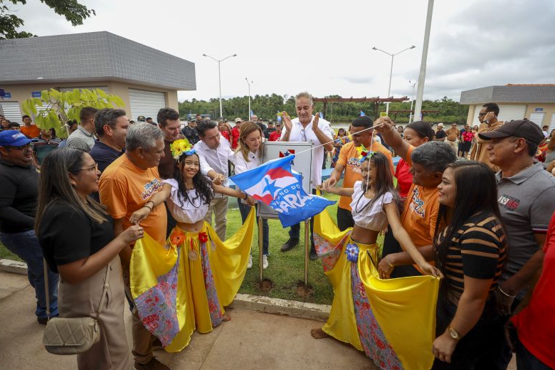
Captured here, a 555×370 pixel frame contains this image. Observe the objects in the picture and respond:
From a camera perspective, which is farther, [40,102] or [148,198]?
[40,102]

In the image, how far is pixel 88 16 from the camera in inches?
576

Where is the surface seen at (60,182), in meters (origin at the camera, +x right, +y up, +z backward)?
(-1.40, 0.02, -1.75)

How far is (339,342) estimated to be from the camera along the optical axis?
300 centimetres

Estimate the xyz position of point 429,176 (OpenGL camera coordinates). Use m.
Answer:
(1.26, 0.07, -2.26)

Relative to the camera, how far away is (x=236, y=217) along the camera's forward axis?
6851mm

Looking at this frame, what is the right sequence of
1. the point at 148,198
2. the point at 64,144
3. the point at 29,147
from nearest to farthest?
the point at 148,198 → the point at 29,147 → the point at 64,144

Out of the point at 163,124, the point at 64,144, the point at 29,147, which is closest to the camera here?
the point at 29,147

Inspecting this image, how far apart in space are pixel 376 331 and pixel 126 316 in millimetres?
3078

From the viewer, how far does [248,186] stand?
3110 mm

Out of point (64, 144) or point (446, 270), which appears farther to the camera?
point (64, 144)

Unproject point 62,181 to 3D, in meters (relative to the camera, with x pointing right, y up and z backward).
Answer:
(-1.39, 0.03, -1.75)

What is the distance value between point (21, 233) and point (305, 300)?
11.4 ft

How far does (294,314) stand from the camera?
11.3ft

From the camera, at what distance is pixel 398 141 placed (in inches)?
118

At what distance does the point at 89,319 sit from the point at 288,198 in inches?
78.4

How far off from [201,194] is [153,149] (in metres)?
0.74

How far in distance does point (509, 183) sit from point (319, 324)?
2.44 m

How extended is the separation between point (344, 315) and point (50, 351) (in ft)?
8.05

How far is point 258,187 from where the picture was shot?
3.09 meters

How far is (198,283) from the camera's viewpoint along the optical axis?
301 centimetres

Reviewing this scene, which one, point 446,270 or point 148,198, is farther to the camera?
point 148,198

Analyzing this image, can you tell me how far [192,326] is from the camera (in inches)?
120
